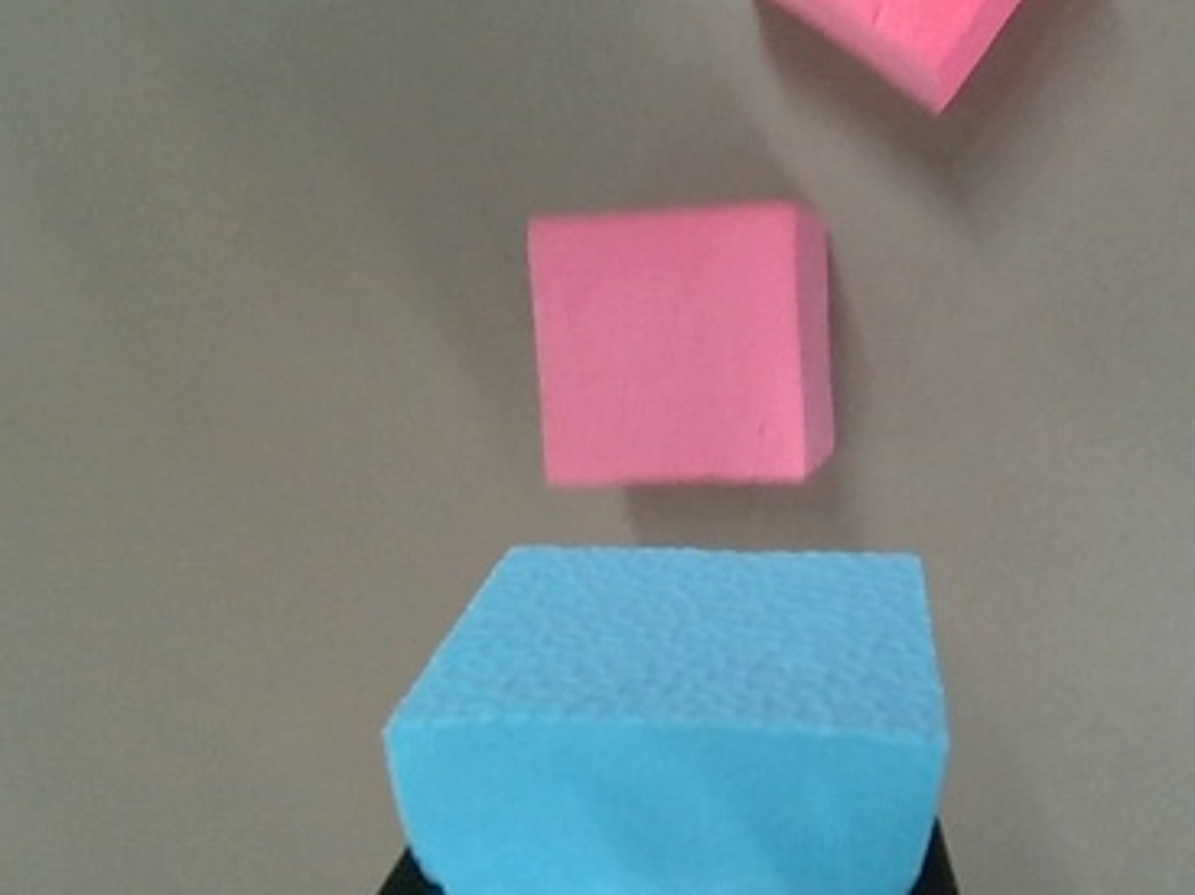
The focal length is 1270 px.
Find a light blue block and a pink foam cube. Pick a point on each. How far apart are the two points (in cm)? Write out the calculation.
Light blue block: at (665, 759), depth ~ 13.2 cm
Pink foam cube: at (678, 320), depth ~ 27.6 cm
Offset in the image plane ~ 6.1 cm
Depth offset = 27.6 - 13.2 = 14.4 cm
Distance = sqrt(offset in the image plane**2 + depth offset**2) = sqrt(6.1**2 + 14.4**2) = 15.6 cm
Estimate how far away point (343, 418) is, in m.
0.355
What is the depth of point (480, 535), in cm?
35.2
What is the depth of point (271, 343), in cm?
35.6
